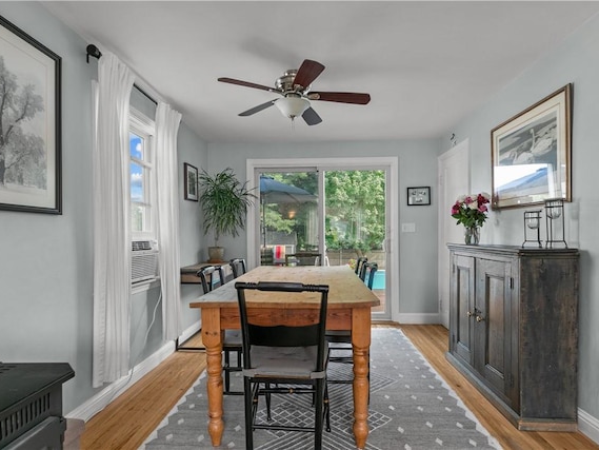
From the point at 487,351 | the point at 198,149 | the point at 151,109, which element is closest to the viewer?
the point at 487,351

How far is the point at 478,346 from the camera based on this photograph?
270 cm

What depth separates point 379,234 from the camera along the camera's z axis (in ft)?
16.0

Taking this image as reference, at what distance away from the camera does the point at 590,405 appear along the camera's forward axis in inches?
80.2

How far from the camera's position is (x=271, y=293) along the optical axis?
6.86 feet

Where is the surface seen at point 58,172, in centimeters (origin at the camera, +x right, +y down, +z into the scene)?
(-134, -29, 201)

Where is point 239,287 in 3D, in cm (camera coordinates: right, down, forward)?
(-27, 29, 165)

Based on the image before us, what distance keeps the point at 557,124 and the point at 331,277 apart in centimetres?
185

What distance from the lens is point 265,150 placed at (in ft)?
16.0

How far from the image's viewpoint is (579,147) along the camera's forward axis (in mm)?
2135

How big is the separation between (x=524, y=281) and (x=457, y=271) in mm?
945

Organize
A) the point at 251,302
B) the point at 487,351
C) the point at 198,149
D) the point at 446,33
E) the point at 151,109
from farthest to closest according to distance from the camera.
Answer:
1. the point at 198,149
2. the point at 151,109
3. the point at 487,351
4. the point at 446,33
5. the point at 251,302

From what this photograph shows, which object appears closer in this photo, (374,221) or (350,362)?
(350,362)

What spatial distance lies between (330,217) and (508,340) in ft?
9.60

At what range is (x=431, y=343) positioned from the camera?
3838mm

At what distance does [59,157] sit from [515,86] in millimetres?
3265

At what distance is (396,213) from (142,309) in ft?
10.5

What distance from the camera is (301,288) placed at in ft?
5.29

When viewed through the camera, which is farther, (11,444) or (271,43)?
(271,43)

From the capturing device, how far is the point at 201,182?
180 inches

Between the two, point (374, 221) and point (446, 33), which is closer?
point (446, 33)

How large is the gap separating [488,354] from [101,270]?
8.86 feet

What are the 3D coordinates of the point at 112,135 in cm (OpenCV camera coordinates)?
(-124, -59, 239)
